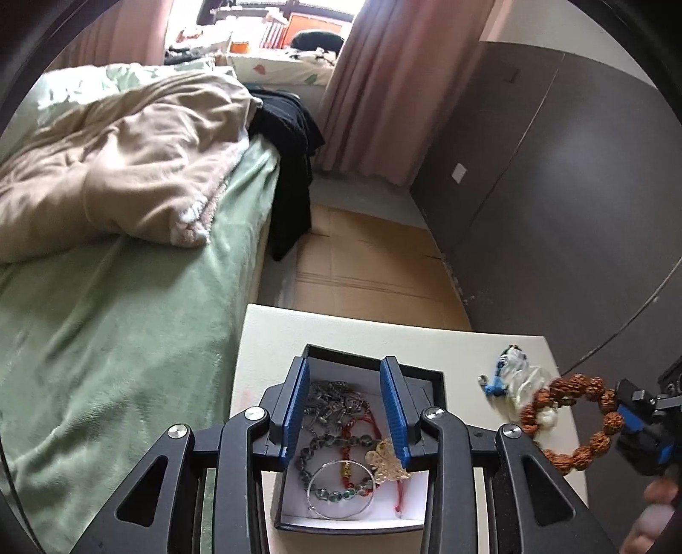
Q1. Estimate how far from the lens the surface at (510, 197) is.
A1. It's roughly 79.5 cm from the lens.

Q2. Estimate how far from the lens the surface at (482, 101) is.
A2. It's roughly 88.8 cm from the lens.

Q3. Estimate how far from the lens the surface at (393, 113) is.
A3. It's roughly 115.1 cm from the lens.

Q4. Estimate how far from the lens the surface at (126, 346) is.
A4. It's roughly 16.5 cm from the lens.

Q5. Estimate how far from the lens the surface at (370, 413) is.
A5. It's roughly 19.9 cm from the lens.

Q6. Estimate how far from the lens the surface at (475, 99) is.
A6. It's roughly 92.6 cm from the lens.

